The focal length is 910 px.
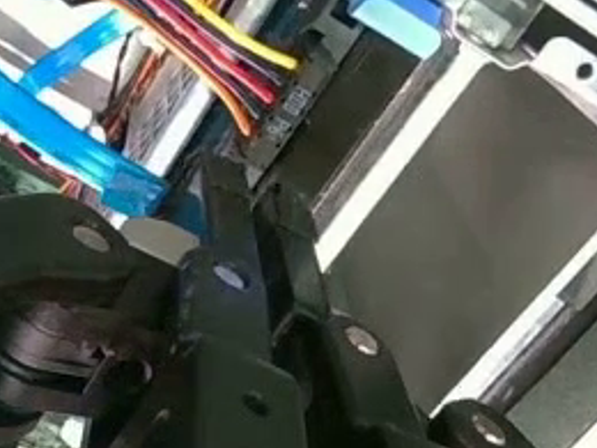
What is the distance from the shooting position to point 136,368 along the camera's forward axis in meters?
0.116

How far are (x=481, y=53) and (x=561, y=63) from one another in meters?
0.015

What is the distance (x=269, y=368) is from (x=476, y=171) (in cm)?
18.9

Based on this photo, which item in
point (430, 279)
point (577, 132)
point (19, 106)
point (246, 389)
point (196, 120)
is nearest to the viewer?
point (246, 389)

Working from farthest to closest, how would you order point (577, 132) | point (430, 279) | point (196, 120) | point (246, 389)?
1. point (430, 279)
2. point (577, 132)
3. point (196, 120)
4. point (246, 389)

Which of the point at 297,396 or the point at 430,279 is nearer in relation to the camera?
the point at 297,396

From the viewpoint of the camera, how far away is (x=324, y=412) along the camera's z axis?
0.120 m

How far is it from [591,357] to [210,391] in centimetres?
11.9

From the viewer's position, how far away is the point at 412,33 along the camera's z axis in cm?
16.6

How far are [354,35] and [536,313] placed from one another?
2.63 inches

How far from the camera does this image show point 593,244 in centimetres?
18.6

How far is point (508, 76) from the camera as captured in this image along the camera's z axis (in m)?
0.292

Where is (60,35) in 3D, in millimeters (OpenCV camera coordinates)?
(-85, -67, 322)

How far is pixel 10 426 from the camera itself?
10.7 centimetres

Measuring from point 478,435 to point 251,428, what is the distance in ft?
0.151

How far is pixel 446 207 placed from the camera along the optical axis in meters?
0.286

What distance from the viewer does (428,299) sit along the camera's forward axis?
267 mm

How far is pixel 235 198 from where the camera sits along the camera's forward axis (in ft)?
0.486

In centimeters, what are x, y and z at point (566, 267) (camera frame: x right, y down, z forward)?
(5.2, 0.9, 18.8)

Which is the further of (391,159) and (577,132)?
(577,132)

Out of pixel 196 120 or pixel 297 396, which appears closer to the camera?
pixel 297 396

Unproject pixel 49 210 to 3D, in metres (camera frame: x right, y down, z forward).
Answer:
(-0.032, -0.002, 0.113)

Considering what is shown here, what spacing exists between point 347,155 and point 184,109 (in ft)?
0.112
